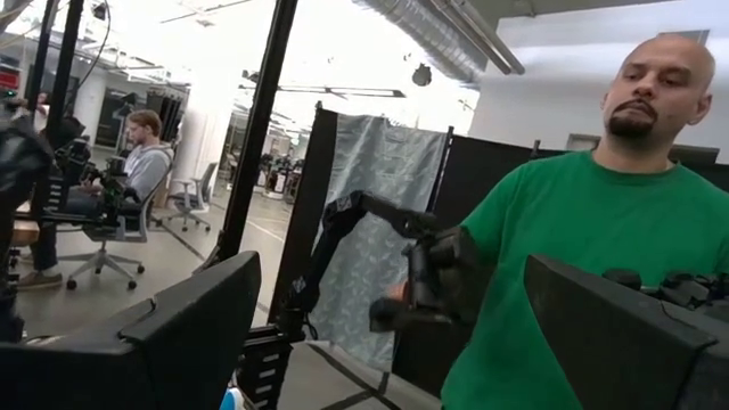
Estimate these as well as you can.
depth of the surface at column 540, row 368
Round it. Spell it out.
two feet
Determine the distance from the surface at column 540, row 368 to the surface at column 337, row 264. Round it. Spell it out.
seven feet
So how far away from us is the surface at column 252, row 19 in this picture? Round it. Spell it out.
sixteen feet
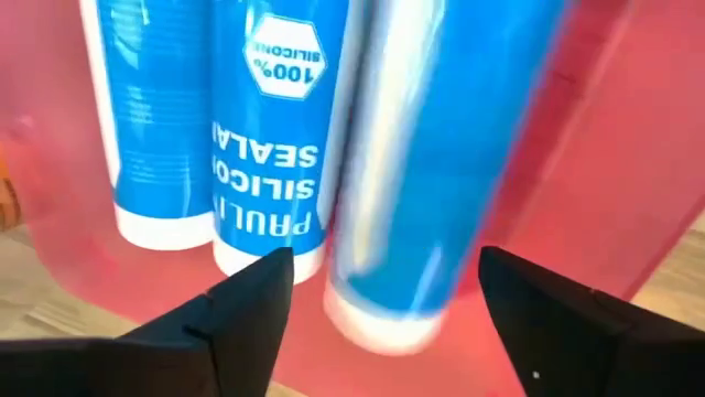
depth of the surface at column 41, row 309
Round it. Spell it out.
one foot
